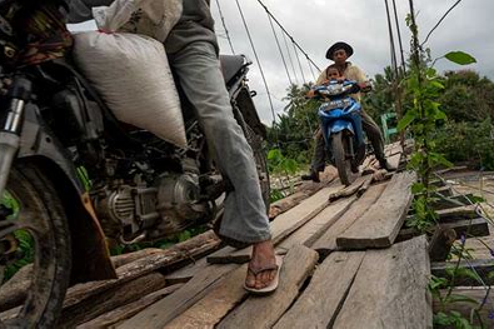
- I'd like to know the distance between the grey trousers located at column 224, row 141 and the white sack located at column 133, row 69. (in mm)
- 508 mm
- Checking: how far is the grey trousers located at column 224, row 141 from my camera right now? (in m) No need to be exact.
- 2.47 m
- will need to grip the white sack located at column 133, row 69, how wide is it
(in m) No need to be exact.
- 0.40 m
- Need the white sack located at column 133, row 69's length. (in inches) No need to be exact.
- 22 in
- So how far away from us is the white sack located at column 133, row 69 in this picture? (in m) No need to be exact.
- 2.16 m
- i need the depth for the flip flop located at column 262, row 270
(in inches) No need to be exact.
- 93 in
